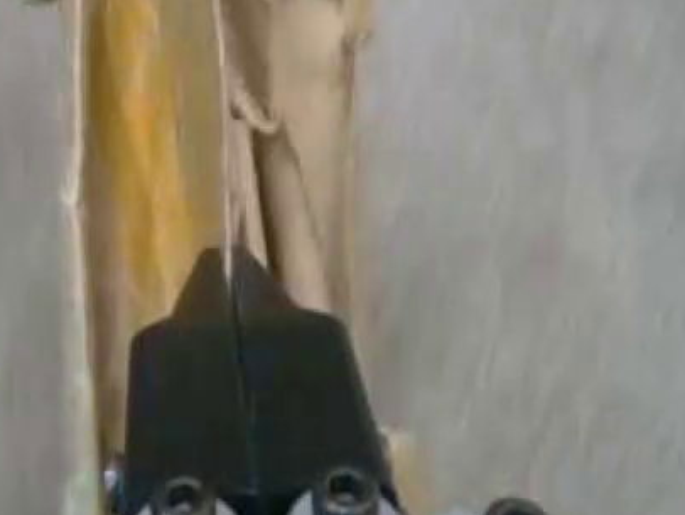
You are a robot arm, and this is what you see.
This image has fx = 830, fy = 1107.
Is the spot at pixel (264,382) less than 6 cm from the camera? (Y/N)
N
Any idea how far the spot at pixel (432,146) is from the spot at pixel (264,382)? Measure in cm.
about 29.0 cm
Using depth, how far is the spot at pixel (218,363) from the spot at pixel (14,438)? Measure in cm.
about 21.3 cm
Compare the depth of the spot at pixel (218,363) and the spot at pixel (481,448); which is closer to the camera?
the spot at pixel (218,363)
